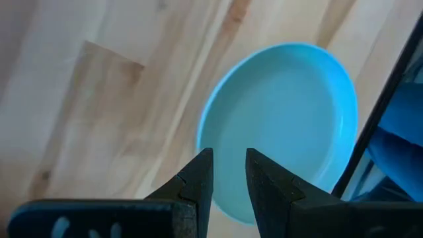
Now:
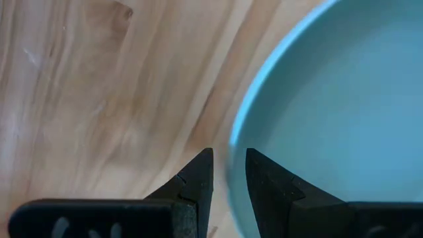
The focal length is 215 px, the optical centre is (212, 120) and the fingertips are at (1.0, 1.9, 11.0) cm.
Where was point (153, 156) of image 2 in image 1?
[151, 148]
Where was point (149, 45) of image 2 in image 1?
[152, 84]
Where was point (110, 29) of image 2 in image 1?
[131, 76]
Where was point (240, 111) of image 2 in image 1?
[202, 115]
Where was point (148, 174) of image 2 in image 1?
[148, 160]
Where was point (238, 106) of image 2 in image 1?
[200, 114]
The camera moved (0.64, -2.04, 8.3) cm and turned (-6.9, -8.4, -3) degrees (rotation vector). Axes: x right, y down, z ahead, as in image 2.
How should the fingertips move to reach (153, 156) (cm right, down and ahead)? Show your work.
Match in image 1: (151, 148)
Lens distortion: small
With the camera's turn undone = (151, 148) rotated by (6.9, 8.4, 3) degrees = (184, 119)
Parallax in y = 119 - 156 = -37 px
Pixels from centre = 119 - 120 = -1 px
Depth = (focal length * move down - pixels from centre * move ahead) / parallax = (215 * (-2.04) - (-1) * 8.3) / (-37) = (-438.6 - (-8.3)) / (-37) = -430.3 / (-37) = 11.6 cm
Right of the camera = (x - centre x) * depth / focal length = (153 - 212) * 11.6 / 215 = -3.2 cm
Down from the camera = (y - centre y) * depth / focal length = (156 - 120) * 11.6 / 215 = 1.9 cm
Offset = (right, down, depth) - fingertips = (-3.2, 1.9, 11.6) - (1.0, 1.9, 11.0) = (-4.2, 0.0, 0.6) cm
Between the fingers? maybe
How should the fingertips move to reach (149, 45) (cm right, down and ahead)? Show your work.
Match in image 1: (152, 84)
Lens distortion: small
With the camera's turn undone = (152, 84) rotated by (6.9, 8.4, 3) degrees = (186, 56)
Parallax in x = 186 - 149 = 37 px
Pixels from centre = 186 - 212 = -26 px
Depth = (focal length * move right - pixels from centre * move ahead) / parallax = (215 * 0.64 - (-26) * 8.3) / 37 = (137.6 - (-215.8)) / 37 = 353.4 / 37 = 9.6 cm
Right of the camera = (x - centre x) * depth / focal length = (149 - 212) * 9.6 / 215 = -2.8 cm
Down from the camera = (y - centre y) * depth / focal length = (45 - 120) * 9.6 / 215 = -3.3 cm
Offset = (right, down, depth) - fingertips = (-2.8, -3.3, 9.6) - (1.0, 1.9, 11.0) = (-3.8, -5.2, -1.4) cm
Between the fingers? no
